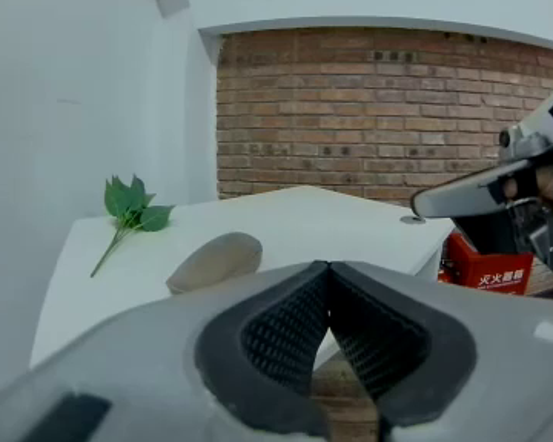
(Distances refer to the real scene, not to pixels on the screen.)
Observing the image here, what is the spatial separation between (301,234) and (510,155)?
1.399ft

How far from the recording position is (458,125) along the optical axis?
72.0 cm

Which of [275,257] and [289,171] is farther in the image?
[289,171]

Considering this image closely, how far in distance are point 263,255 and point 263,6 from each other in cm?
87.6

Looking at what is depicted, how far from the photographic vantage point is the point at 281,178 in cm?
100.2

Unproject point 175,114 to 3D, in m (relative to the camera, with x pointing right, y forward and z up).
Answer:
(-0.409, 0.829, 0.390)

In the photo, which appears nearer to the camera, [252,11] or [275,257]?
[275,257]

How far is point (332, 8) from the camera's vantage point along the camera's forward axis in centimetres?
58.1

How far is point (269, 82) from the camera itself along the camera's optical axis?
2.874ft

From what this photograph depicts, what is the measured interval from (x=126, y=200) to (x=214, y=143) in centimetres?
60.2

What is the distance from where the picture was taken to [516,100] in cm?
59.2

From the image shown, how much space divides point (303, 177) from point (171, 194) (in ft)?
1.806

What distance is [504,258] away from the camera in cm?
67.7

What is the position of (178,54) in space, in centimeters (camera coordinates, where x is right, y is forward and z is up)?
(-42.0, 74.7, 61.6)

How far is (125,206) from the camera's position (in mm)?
516

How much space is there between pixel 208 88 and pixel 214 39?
0.243 m

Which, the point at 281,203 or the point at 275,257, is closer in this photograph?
the point at 275,257

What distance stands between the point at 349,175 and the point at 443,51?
69.6cm

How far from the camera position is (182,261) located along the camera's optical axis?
0.428m

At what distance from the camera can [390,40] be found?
674 millimetres

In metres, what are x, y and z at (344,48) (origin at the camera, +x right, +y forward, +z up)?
(0.262, 0.741, 0.701)
